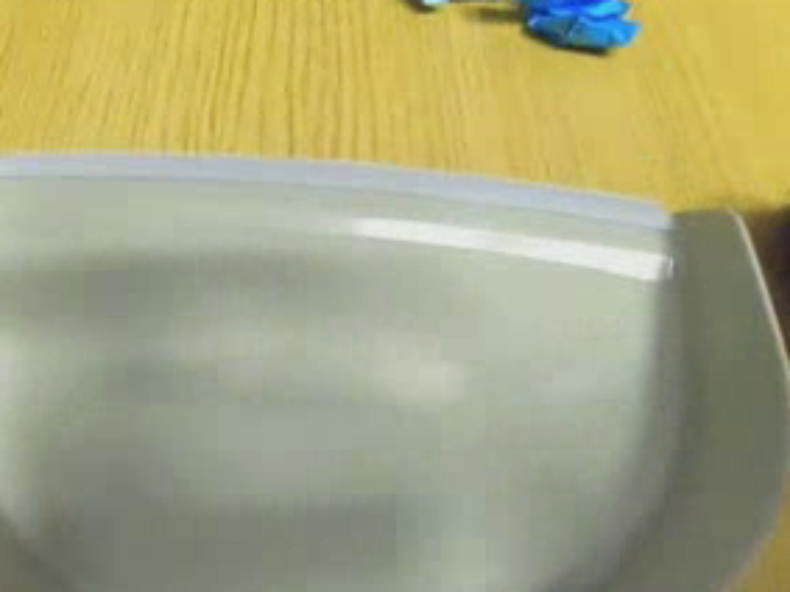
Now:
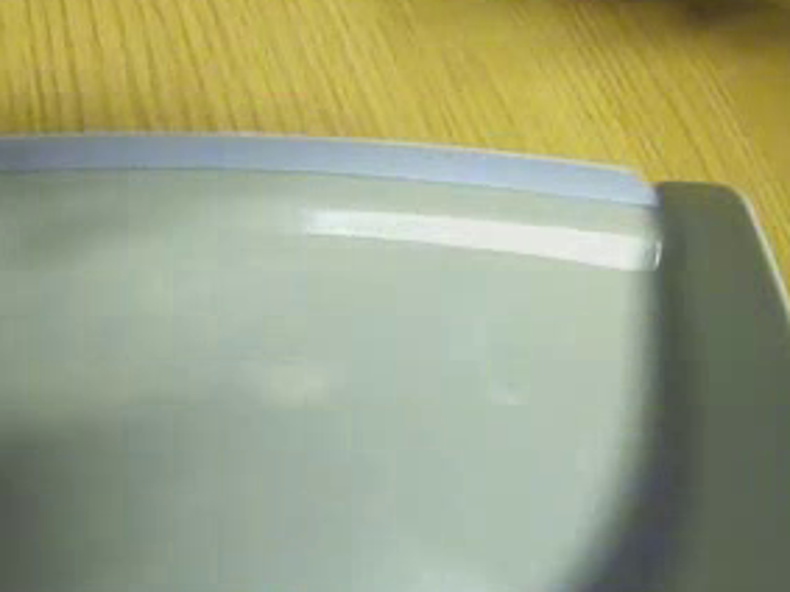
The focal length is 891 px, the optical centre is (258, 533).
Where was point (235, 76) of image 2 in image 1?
[367, 83]
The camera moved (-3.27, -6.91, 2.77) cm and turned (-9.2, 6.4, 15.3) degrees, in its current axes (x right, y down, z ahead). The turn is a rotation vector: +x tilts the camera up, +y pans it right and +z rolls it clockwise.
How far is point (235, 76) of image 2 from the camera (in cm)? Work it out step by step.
Match in image 1: (367, 83)
Lens distortion: too large to triangulate
Depth by eye ~ 17.7 cm
